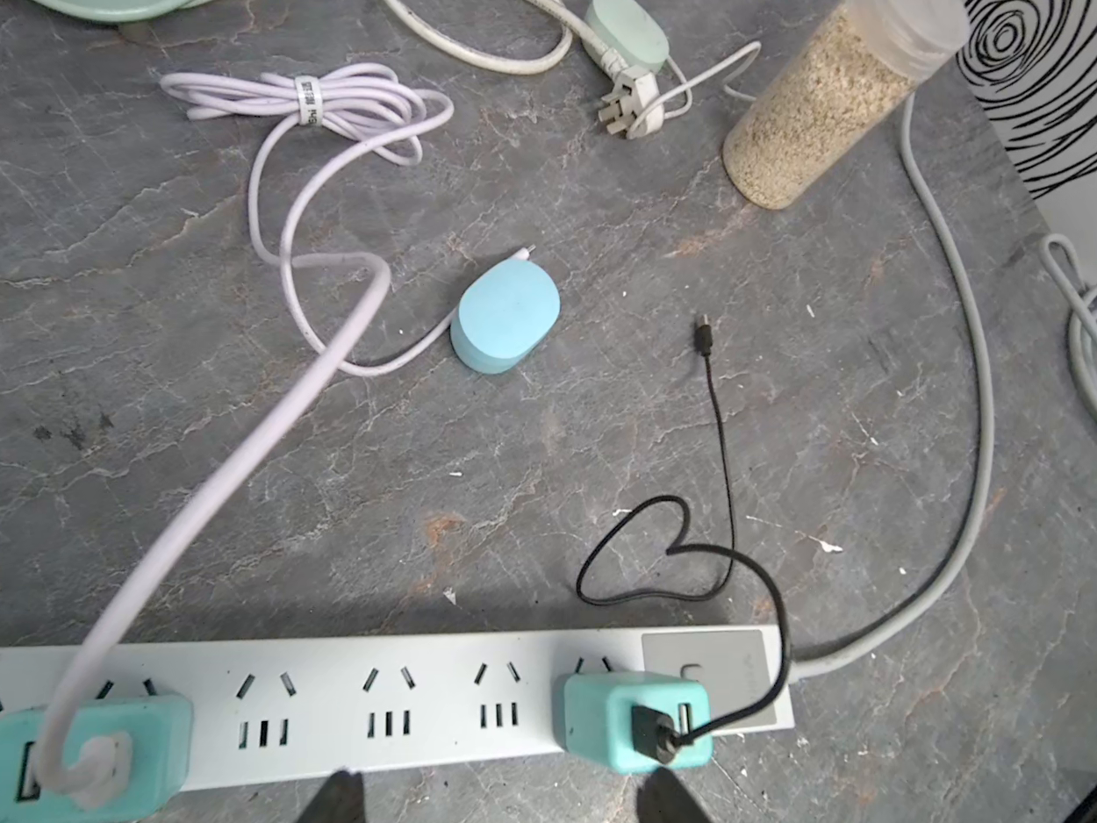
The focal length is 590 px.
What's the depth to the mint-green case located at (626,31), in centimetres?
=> 37.6 centimetres
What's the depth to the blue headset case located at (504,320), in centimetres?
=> 28.5 centimetres
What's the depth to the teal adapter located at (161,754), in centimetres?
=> 15.7 centimetres
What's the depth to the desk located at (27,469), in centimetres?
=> 22.4 centimetres
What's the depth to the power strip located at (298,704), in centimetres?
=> 20.5 centimetres
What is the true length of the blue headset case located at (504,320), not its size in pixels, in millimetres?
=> 63 millimetres
